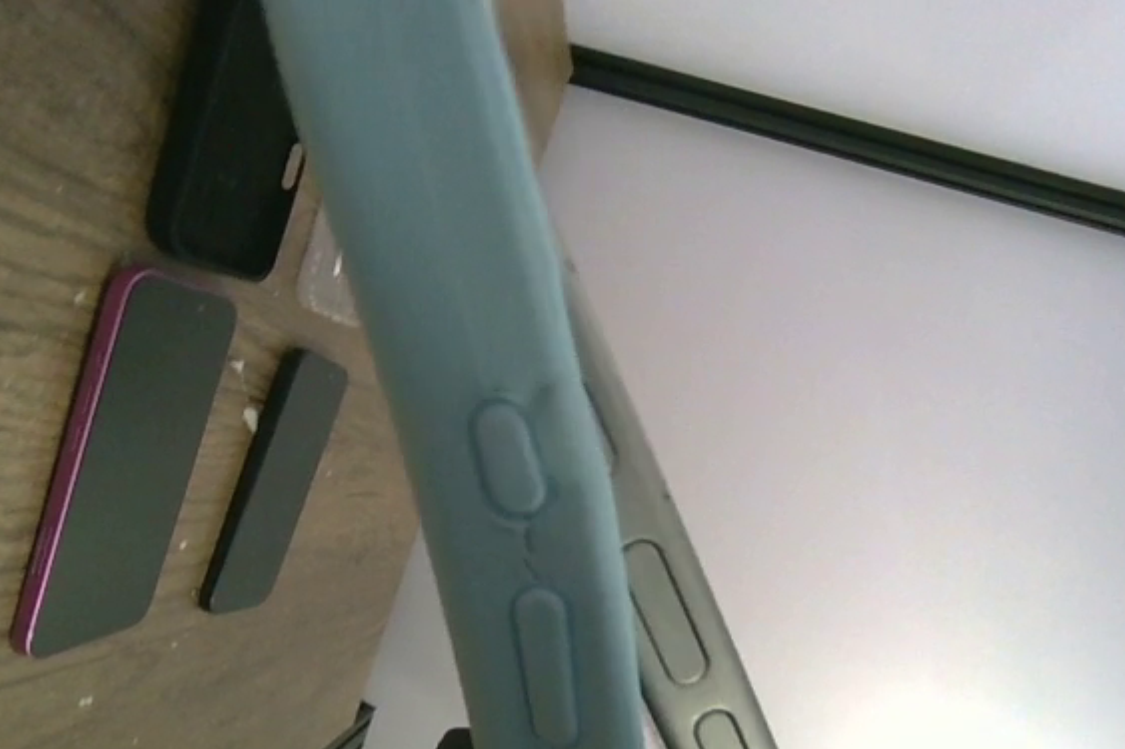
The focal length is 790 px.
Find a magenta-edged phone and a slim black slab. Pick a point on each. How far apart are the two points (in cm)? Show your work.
Magenta-edged phone: pixel (126, 470), depth ≈ 29.3 cm
Slim black slab: pixel (272, 482), depth ≈ 41.9 cm
Difference in the image plane ≈ 1.6 cm
Depth difference = 41.9 − 29.3 = 12.6 cm
Total distance = √(difference in the image plane² + depth difference²) = √(1.6² + 12.6²) = 12.7 cm
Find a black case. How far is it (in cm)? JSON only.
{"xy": [238, 140], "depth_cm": 30.0}
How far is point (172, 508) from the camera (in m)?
0.331
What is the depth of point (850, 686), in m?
0.802
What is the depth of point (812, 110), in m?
0.793
